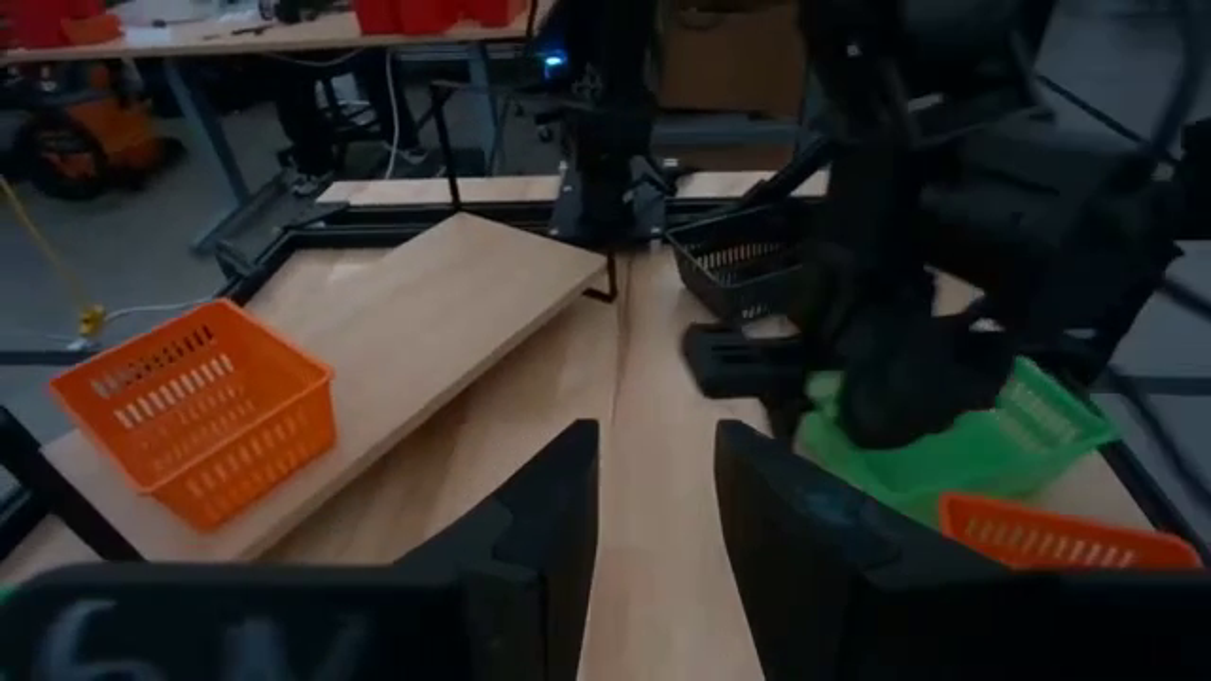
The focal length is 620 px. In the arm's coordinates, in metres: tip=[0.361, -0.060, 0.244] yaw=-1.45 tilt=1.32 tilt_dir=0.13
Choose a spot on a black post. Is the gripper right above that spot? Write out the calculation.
Black post: pixel (72, 507)
Going straight down, the gripper lands: below the picture
Gap right in the picture ≈ -0.242 m
Gap up in the picture ≈ 0.094 m
Picture right, in the arm's axes = (cos(yaw), sin(yaw)) = (cos(-1.45), sin(-1.45)) = (0.121, -0.993)
Picture up, in the arm's axes = (-sin(yaw), cos(yaw)) = (0.993, 0.121)
Move = gap right × picture right + gap up × picture up = -0.242 × (0.121, -0.993) + 0.094 × (0.993, 0.121) = (0.064, 0.252) m
New position = tip + move = (0.361, -0.060) + (0.064, 0.252) = (0.425, 0.192) m
Distance to move = √(0.064² + 0.252²) = 0.260 m
Lined up (within 0.02 m)? 0.260 ≥ 0.02, so no
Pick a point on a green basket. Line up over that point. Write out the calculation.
Green basket: pixel (1056, 434)
Going straight down, the gripper lands: below the picture
Gap right in the picture ≈ 0.266 m
Gap up in the picture ≈ 0.207 m
Picture right, in the arm's axes = (cos(yaw), sin(yaw)) = (cos(-1.45), sin(-1.45)) = (0.121, -0.993)
Picture up, in the arm's axes = (-sin(yaw), cos(yaw)) = (0.993, 0.121)
Move = gap right × picture right + gap up × picture up = 0.266 × (0.121, -0.993) + 0.207 × (0.993, 0.121) = (0.238, -0.239) m
New position = tip + move = (0.361, -0.060) + (0.238, -0.239) = (0.599, -0.299) m
Distance to move = √(0.238² + (-0.239)²) = 0.337 m
Already lined up (within 0.02 m)? 0.337 ≥ 0.02, so no
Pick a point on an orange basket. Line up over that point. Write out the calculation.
Orange basket: pixel (199, 403)
Going straight down, the gripper lands: below the picture
Gap right in the picture ≈ -0.313 m
Gap up in the picture ≈ 0.258 m
Picture right, in the arm's axes = (cos(yaw), sin(yaw)) = (cos(-1.45), sin(-1.45)) = (0.121, -0.993)
Picture up, in the arm's axes = (-sin(yaw), cos(yaw)) = (0.993, 0.121)
Move = gap right × picture right + gap up × picture up = -0.313 × (0.121, -0.993) + 0.258 × (0.993, 0.121) = (0.218, 0.342) m
New position = tip + move = (0.361, -0.060) + (0.218, 0.342) = (0.579, 0.282) m
Distance to move = √(0.218² + 0.342²) = 0.406 m
Already lined up (within 0.02 m)? 0.406 ≥ 0.02, so no
